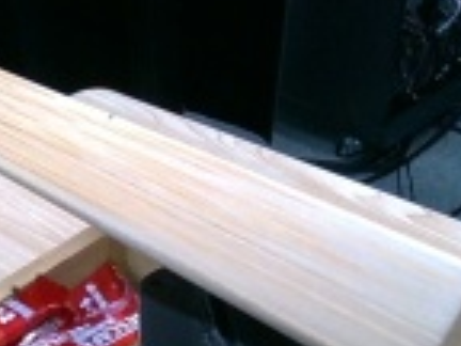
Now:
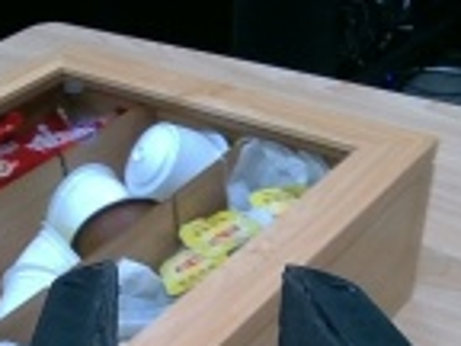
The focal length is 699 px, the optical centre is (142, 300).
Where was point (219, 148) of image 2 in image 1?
out of view
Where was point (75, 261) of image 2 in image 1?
out of view
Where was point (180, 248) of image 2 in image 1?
out of view
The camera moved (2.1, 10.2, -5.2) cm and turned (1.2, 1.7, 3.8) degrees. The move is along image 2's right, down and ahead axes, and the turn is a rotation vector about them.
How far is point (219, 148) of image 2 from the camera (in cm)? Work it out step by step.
Match in image 1: out of view, so can't triangulate
Depth ≈ 33.3 cm
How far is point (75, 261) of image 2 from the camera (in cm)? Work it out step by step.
Match in image 1: out of view, so can't triangulate
Depth ≈ 30.2 cm
